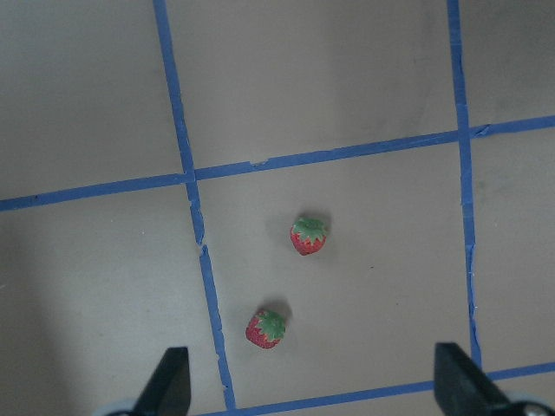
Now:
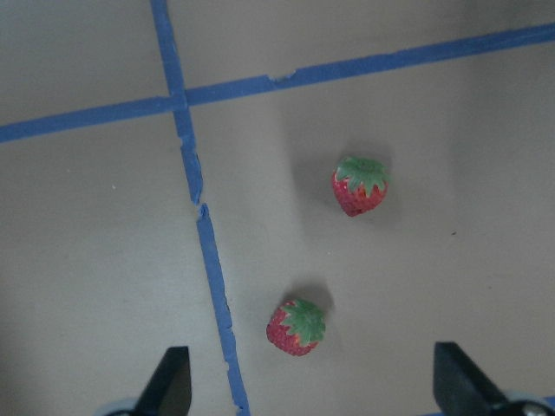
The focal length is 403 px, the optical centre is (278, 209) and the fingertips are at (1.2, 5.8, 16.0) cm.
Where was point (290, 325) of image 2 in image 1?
[262, 328]
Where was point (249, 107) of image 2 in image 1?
[237, 182]
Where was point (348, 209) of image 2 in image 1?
[300, 251]
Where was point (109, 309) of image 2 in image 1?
[136, 317]
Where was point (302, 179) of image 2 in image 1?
[271, 230]
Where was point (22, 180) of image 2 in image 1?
[78, 227]
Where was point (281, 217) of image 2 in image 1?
[257, 255]
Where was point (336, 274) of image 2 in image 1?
[293, 294]
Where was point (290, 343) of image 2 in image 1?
[261, 340]
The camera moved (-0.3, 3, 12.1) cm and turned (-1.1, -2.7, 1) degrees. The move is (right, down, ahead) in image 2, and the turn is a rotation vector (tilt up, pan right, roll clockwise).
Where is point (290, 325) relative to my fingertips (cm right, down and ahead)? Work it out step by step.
Same point in image 1: (262, 328)
Lens distortion: small
With the camera's turn undone = (262, 328) rotated by (1.1, 2.7, -1) degrees = (283, 320)
Shift in x = 283 - 290 = -7 px, too small to triangulate
Depth ≈ 23.5 cm
Right of the camera = (x - centre x) * depth / focal length = (290 - 278) * 23.5 / 403 = 0.7 cm
Down from the camera = (y - centre y) * depth / focal length = (325 - 209) * 23.5 / 403 = 6.8 cm
From the fingertips = (right, down, depth) - fingertips = (0.7, 6.8, 23.5) - (1.2, 5.8, 16.0) = (-0.5, 1.0, 7.5) cm
Is that point where the fingertips would close? no
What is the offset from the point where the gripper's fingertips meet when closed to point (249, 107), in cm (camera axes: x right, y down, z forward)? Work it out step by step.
Same point in image 1: (237, 182)
Lens distortion: small
With the camera's turn undone = (237, 182) rotated by (1.1, 2.7, -1) degrees = (256, 175)
Shift in y = 175 - 107 = 68 px
Pixels from centre = 175 - 209 = -34 px
Depth = (focal length * move down - pixels from centre * move ahead) / shift = (403 * 3 - (-34) * 12.1) / 68 = (1209 - (-411.4)) / 68 = 1620.4 / 68 = 23.8 cm
Right of the camera = (x - centre x) * depth / focal length = (249 - 278) * 23.8 / 403 = -1.7 cm
Down from the camera = (y - centre y) * depth / focal length = (107 - 209) * 23.8 / 403 = -6.0 cm
From the fingertips = (right, down, depth) - fingertips = (-1.7, -6.0, 23.8) - (1.2, 5.8, 16.0) = (-2.9, -11.8, 7.8) cm
Is that point where the fingertips would close? no
